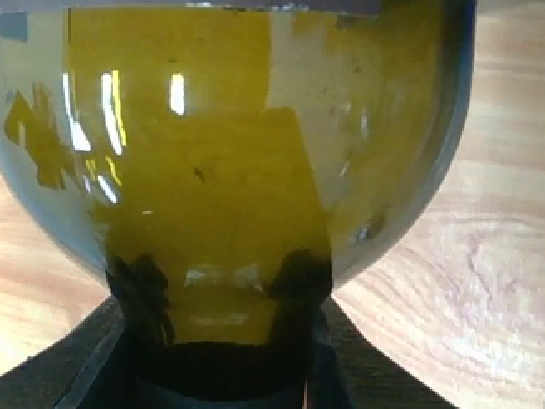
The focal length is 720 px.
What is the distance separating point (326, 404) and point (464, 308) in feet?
0.542

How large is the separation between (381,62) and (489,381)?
0.183 m

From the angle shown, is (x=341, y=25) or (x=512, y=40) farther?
(x=512, y=40)

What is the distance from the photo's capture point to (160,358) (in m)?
0.111

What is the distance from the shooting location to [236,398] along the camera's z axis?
0.356ft

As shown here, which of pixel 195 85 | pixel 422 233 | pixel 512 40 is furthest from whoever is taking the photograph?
pixel 422 233

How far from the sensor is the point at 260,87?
0.298 feet

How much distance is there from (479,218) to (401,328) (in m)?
0.050

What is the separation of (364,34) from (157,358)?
2.29 inches

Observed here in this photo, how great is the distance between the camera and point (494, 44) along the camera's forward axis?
0.238 metres

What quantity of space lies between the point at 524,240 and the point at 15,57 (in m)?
0.187

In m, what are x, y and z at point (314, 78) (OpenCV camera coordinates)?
(0.005, -0.016, 0.092)

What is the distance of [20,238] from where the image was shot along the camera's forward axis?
1.228 feet

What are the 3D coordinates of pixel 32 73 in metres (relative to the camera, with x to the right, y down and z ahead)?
(-0.033, -0.018, 0.097)

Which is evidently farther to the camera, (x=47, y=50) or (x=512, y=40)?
(x=512, y=40)

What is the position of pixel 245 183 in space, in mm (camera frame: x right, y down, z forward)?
(-4, -3, 95)

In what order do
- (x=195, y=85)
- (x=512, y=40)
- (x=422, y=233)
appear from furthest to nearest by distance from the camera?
1. (x=422, y=233)
2. (x=512, y=40)
3. (x=195, y=85)

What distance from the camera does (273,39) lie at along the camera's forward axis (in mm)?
90

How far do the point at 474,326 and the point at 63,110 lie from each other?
19.1 centimetres

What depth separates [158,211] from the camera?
0.098m

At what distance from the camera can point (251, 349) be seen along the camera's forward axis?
110mm

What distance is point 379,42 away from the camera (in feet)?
0.312
